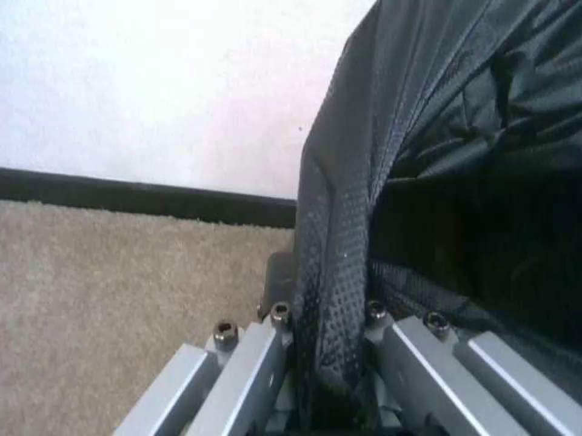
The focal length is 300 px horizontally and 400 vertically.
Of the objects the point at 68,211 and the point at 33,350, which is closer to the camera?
the point at 33,350

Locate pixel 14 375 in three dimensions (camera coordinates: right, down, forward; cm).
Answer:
(-35.6, 14.8, 37.7)

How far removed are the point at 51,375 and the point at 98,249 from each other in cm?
15.6

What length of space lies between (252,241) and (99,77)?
0.294 meters

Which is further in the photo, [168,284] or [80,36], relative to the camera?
[168,284]

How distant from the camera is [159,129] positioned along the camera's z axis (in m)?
0.451

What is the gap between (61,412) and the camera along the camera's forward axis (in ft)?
1.200

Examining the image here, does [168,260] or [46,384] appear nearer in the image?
[46,384]

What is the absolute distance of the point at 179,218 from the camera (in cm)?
54.1

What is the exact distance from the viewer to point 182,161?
19.20 inches

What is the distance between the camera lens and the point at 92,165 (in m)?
0.487

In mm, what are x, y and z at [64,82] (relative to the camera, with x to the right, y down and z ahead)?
(-311, -143, 401)

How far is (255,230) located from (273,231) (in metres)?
0.033

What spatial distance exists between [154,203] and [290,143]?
257 mm

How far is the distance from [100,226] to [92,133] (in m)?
0.124

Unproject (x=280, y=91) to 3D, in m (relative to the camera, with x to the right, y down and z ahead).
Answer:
(-0.017, -0.138, 0.420)

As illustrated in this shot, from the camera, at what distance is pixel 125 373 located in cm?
40.1

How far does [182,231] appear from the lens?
1.735ft

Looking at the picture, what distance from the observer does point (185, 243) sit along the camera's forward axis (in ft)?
1.702

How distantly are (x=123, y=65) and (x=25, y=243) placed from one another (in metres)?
0.287

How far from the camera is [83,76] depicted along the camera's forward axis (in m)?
0.398
